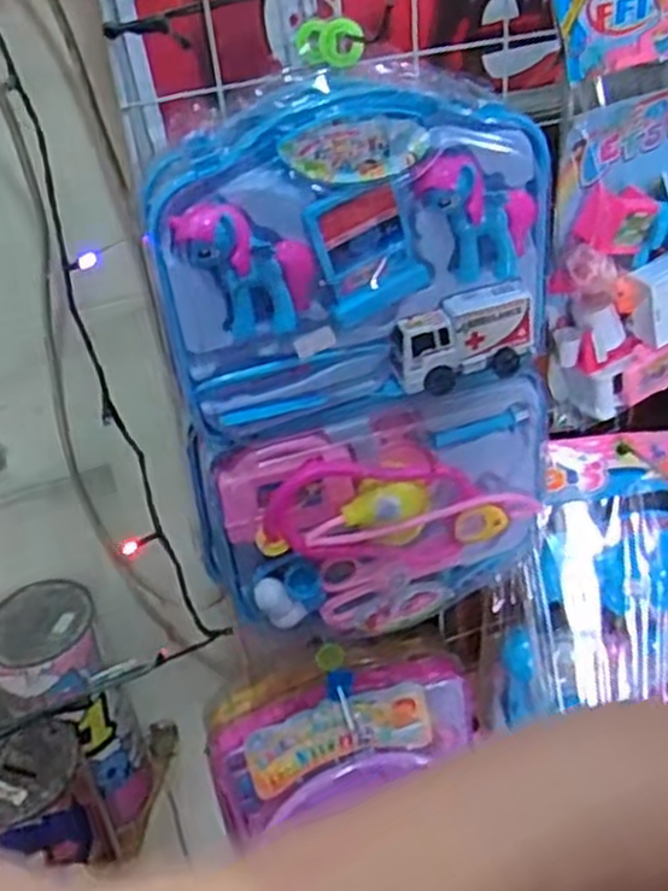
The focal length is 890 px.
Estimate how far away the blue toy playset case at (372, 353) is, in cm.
51.8
